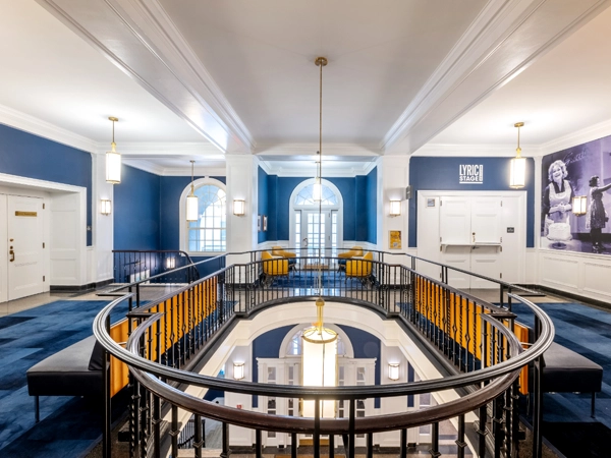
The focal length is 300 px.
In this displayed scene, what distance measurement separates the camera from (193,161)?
9281 millimetres

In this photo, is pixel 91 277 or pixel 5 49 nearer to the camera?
pixel 5 49

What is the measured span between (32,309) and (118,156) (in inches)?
131

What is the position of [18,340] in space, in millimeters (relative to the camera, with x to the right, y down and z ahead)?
(-4035, 1570, 4266)

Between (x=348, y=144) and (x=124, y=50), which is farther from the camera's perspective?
(x=348, y=144)

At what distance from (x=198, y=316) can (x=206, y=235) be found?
7269 millimetres

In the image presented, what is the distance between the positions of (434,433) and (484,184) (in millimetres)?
7572

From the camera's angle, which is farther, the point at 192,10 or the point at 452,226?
the point at 452,226

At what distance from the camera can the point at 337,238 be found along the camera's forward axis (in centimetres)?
1056

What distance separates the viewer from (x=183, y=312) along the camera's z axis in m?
3.62

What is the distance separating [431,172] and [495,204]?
5.83ft

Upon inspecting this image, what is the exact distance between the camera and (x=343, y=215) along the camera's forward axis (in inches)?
416

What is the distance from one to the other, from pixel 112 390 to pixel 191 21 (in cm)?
343

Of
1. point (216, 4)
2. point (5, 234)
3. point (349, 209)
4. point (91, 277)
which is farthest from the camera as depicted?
point (349, 209)

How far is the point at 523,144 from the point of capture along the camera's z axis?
23.8ft

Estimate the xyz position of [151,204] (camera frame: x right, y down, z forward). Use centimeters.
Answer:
(-531, -86, 1042)

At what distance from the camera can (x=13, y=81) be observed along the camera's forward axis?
4.18 meters

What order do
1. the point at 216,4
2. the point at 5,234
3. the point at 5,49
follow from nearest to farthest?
the point at 216,4, the point at 5,49, the point at 5,234

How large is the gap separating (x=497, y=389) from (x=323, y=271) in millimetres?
8359

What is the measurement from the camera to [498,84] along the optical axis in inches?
138

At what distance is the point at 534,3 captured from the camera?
2256mm

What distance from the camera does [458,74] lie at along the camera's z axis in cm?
342

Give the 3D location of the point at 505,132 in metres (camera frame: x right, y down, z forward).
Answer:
(4.19, -2.01, 6.34)
